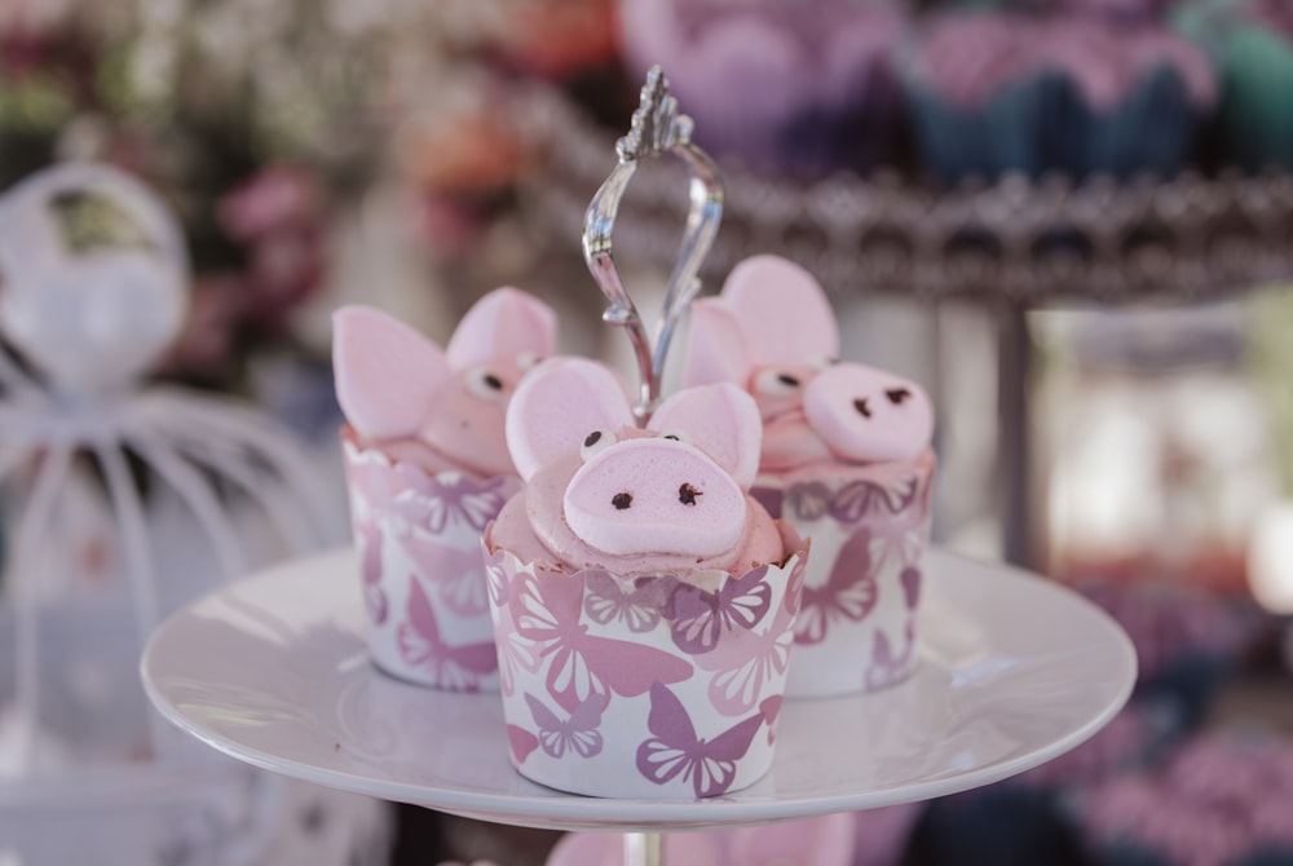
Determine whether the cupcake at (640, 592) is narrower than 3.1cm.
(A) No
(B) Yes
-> (A) No
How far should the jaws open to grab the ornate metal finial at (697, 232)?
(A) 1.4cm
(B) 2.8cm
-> (B) 2.8cm
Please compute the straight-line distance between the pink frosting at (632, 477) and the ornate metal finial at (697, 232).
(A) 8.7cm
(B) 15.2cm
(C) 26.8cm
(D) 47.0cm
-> (A) 8.7cm
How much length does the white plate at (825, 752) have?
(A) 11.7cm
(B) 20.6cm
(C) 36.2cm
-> (B) 20.6cm
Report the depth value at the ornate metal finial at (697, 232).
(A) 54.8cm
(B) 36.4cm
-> (A) 54.8cm
